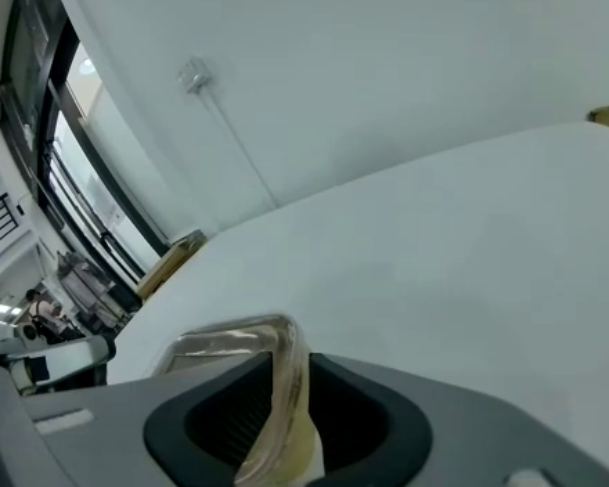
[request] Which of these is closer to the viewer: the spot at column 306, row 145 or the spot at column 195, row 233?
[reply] spot at column 306, row 145
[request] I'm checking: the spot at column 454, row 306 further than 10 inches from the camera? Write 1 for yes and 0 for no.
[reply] 0
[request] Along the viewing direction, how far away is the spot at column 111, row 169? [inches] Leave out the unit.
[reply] 49.8
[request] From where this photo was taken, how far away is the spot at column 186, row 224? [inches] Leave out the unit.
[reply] 55.9
